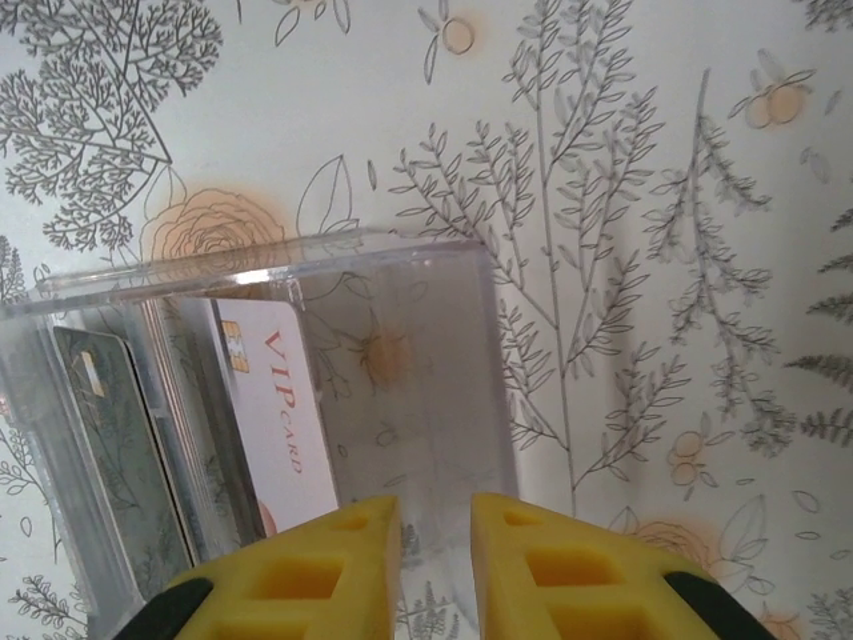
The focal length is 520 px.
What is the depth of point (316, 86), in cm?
13.7
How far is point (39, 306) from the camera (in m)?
0.14
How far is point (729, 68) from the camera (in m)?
0.14
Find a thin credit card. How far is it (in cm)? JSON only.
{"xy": [96, 359], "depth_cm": 14.7}
